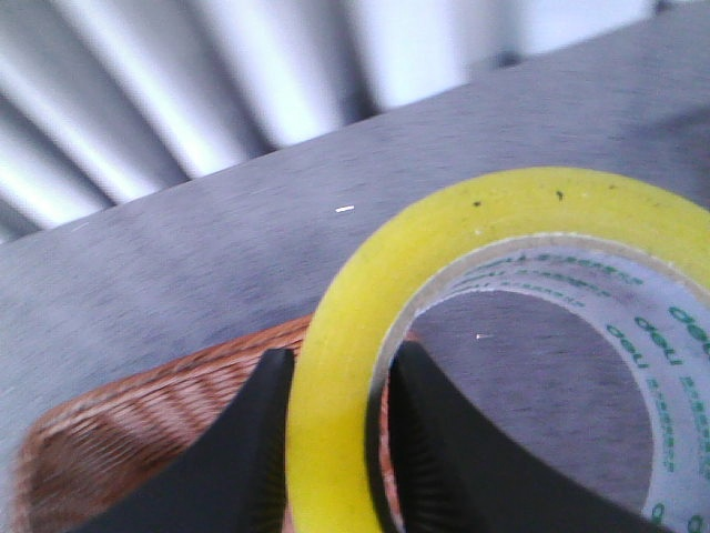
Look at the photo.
How far does the camera sit from the point at (628,450)? Roughly is fine.
Answer: 13 inches.
Check: the point at (519,262) nearer than 3.2 inches to camera? Return a boolean.
Answer: False
How far apart, point to point, are the point at (519,262) and the point at (201,190)? Roughly is fine.
Answer: 16 inches.
Find the depth of the point at (307,399). Roughly is fine.
Answer: 4 inches.
